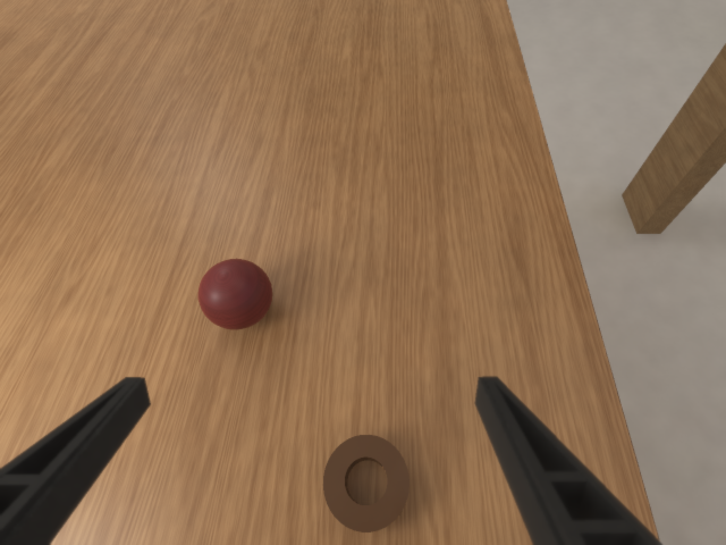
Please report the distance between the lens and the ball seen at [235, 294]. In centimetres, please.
34.0 centimetres.
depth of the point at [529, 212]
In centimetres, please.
43.7 centimetres.
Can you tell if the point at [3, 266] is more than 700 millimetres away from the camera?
No.
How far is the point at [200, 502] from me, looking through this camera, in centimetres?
31.2 centimetres.
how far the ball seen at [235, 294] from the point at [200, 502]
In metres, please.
0.166 metres.
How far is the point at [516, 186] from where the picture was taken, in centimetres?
45.8 centimetres.
